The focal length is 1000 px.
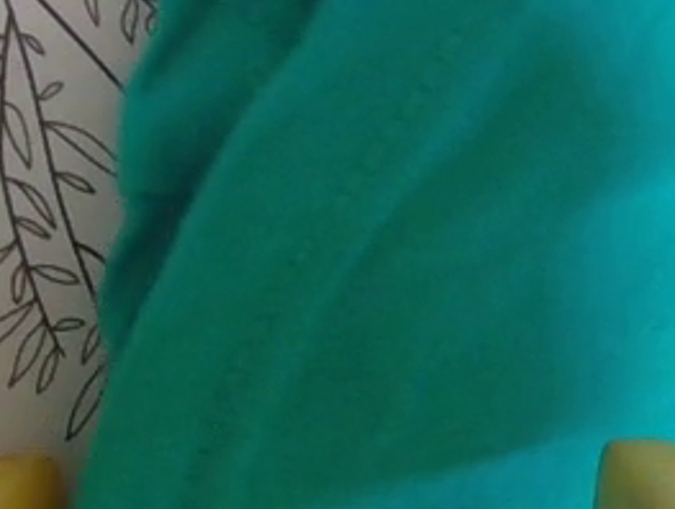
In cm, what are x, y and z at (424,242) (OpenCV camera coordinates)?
(0.9, -0.1, 10.1)

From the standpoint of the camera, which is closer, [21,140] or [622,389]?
[21,140]

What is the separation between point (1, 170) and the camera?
0.296 ft

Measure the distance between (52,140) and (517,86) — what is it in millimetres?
46

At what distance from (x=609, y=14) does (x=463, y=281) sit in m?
0.031

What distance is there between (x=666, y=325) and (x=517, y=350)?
1.9 cm

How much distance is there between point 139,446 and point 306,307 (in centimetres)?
2.0

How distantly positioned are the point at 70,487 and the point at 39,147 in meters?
0.032

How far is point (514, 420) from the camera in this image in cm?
10.8

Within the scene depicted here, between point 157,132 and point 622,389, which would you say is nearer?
point 157,132

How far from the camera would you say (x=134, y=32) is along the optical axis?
9.3 cm

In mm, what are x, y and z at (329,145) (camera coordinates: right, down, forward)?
(-1, -10, 94)

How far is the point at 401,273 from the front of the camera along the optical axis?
0.101m

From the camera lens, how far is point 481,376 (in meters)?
0.106

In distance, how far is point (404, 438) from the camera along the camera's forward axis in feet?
0.342

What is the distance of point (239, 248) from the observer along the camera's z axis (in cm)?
9.3

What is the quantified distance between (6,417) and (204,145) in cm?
3.1

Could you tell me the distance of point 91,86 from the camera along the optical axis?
9.2cm

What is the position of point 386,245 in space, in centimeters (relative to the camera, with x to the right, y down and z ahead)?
(0.5, -0.1, 9.9)

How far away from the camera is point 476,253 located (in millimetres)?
104
